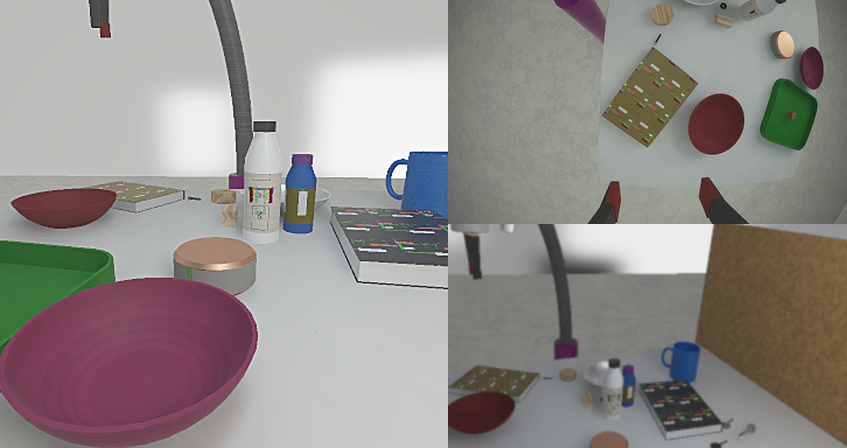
[INFO] remaining stroke from the jaw tips to the bolt at (657,39) (centimeters): 31.3
[INFO] fingertips to the bowl at (716,124) (centimeters): 36.9
[INFO] the bottle at (760,5) distance along gripper axis (centimeters): 22.1
[INFO] depth reading for the cylinder at (662,15) (centimeters): 36.8
[INFO] left or right from the jaws to the bottle at (760,5): right
